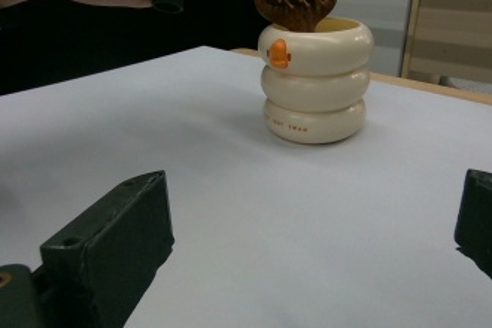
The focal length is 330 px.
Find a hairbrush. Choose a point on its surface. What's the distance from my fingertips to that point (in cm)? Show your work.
Where the fingertips would meet: at (311, 182), depth ~ 11.2 cm
Hairbrush: at (294, 5), depth ~ 27.8 cm
Forward = object depth - fingertip depth = 27.8 - 11.2 = 16.6 cm
Right of the fingertips ~ -0.1 cm
Down from the fingertips ~ -14.3 cm
Total distance = sqrt(forward**2 + right**2 + down**2) = sqrt(16.6**2 + (-0.1)**2 + (-14.3)**2) = 21.9 cm
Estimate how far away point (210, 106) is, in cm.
39.5
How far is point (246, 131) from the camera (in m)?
0.333
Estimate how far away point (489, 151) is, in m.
0.287
